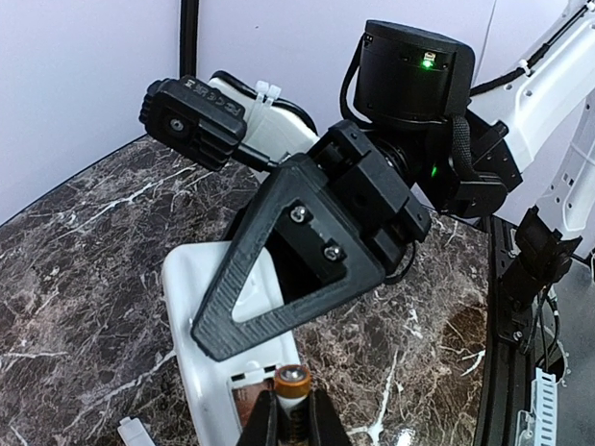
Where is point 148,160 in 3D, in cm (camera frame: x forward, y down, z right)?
(56.4, -11.8, -27.6)

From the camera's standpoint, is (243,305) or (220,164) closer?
(243,305)

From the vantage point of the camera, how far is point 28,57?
0.348 metres

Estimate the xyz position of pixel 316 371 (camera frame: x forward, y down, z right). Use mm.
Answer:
(313, 151, 20)

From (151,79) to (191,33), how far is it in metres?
0.146

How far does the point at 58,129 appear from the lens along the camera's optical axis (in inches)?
18.21

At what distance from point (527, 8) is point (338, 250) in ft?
1.875

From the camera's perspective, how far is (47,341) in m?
0.273

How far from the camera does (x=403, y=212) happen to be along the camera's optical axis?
0.448 feet

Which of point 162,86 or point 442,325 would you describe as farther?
point 442,325

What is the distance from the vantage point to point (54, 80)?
0.413 metres

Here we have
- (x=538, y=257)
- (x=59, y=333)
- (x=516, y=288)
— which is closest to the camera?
(x=59, y=333)

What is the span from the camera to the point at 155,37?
0.585 meters

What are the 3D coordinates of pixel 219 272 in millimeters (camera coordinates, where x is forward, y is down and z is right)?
(118, 18, -28)

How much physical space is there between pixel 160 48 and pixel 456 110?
66.5 centimetres

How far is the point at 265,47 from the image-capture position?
2.050 feet

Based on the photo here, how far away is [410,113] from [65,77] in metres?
0.564

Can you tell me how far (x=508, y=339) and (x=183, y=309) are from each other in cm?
42.1

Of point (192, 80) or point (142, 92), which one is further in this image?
point (142, 92)

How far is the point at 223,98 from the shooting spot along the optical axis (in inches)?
6.02

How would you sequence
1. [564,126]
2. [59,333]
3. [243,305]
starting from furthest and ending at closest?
1. [564,126]
2. [59,333]
3. [243,305]

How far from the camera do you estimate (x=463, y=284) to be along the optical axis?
435mm

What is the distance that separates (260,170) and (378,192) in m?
0.067
